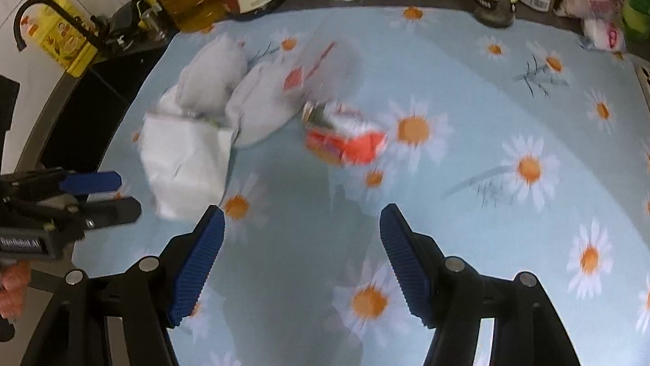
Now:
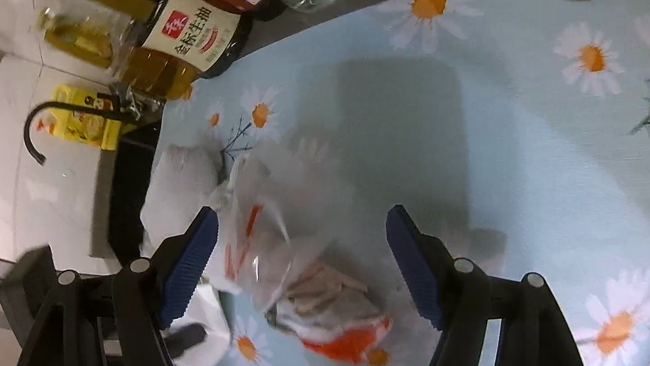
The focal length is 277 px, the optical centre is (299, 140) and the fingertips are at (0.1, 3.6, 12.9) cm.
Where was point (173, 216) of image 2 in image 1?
[218, 77]
